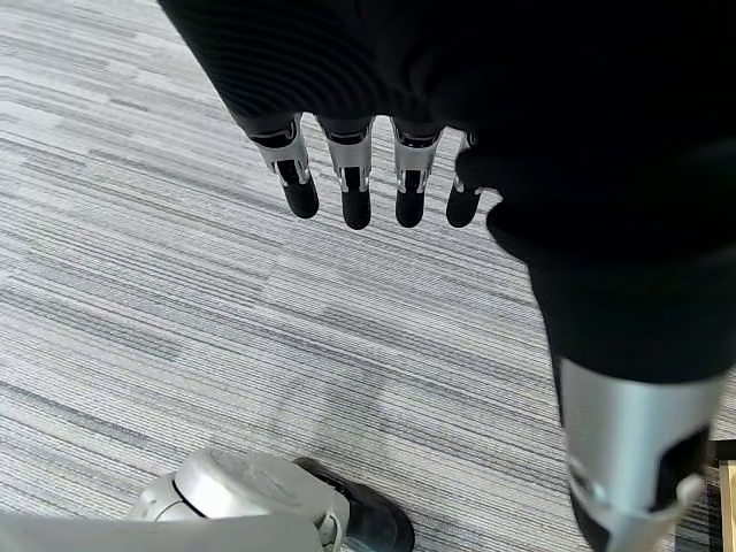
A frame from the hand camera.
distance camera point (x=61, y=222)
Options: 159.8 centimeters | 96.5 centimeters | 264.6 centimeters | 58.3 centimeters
58.3 centimeters
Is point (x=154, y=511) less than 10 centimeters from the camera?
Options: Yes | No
No
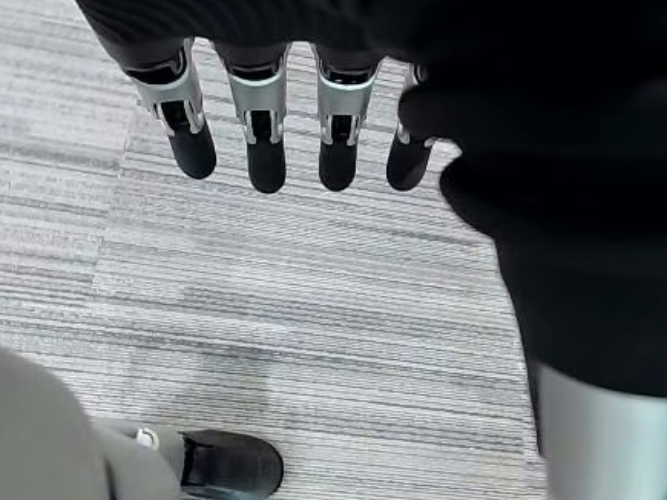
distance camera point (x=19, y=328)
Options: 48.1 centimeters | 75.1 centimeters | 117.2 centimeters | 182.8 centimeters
48.1 centimeters
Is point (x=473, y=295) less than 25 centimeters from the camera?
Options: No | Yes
No
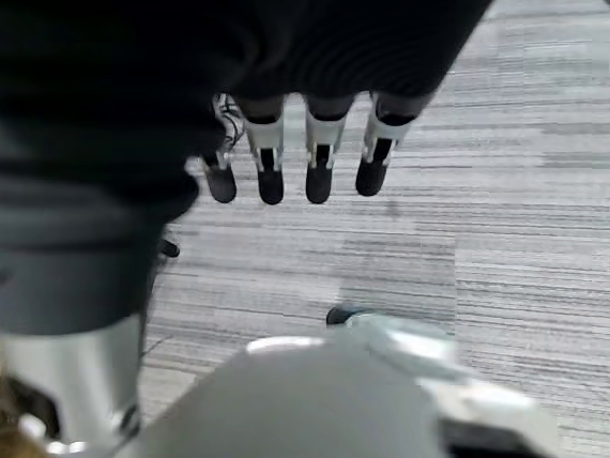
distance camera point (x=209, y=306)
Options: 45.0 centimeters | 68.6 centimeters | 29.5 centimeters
68.6 centimeters
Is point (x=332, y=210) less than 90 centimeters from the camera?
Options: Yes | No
Yes
